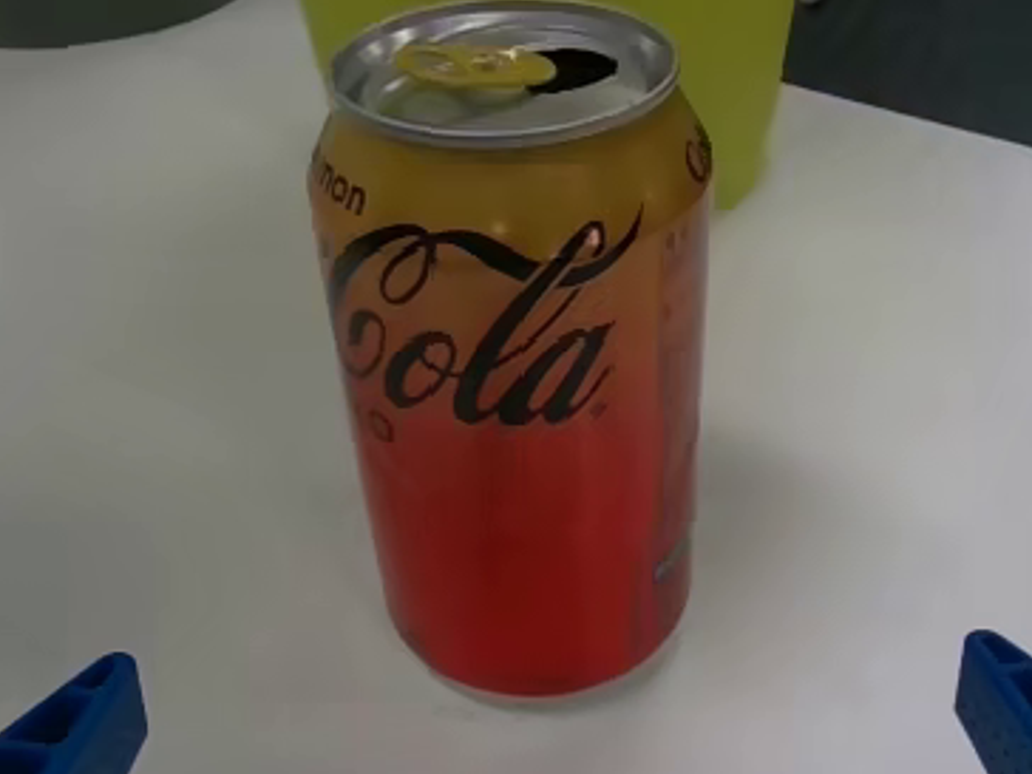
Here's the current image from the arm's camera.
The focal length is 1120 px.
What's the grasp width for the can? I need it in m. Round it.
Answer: 0.06 meters.
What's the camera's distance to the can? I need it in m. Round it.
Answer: 0.16 meters.
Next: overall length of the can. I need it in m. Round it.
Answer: 0.13 meters.
